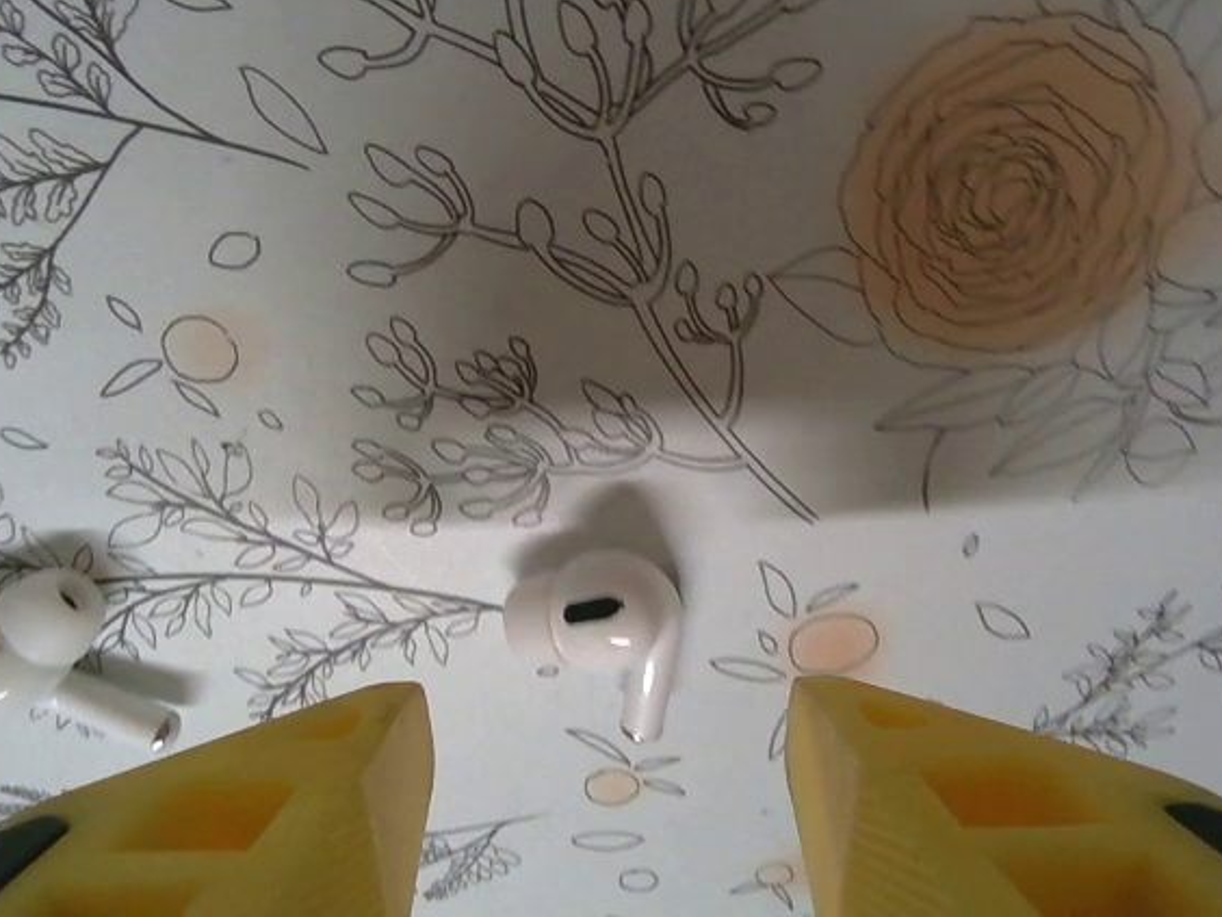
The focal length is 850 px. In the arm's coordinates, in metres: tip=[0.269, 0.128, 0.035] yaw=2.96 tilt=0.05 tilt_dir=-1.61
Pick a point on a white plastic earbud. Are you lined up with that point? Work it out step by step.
White plastic earbud: pixel (605, 612)
Going straight down, the gripper lands at: (609, 631)
Offset right in the picture ~ -0.001 m
Offset up in the picture ~ 0.003 m
Picture right, in the arm's axes = (cos(yaw), sin(yaw)) = (cos(2.96), sin(2.96)) = (-0.984, 0.181)
Picture up, in the arm's axes = (-sin(yaw), cos(yaw)) = (-0.181, -0.984)
Move = offset right * picture right + offset up * picture up = -0.001 * (-0.984, 0.181) + 0.003 * (-0.181, -0.984) = (0.000, -0.003) m
Target = tip + move = (0.269, 0.128) + (0.000, -0.003) = (0.269, 0.125) m
Distance to move = sqrt(0.000**2 + (-0.003)**2) = 0.003 m
Lined up (within 0.02 m)? 0.003 < 0.02, so yes
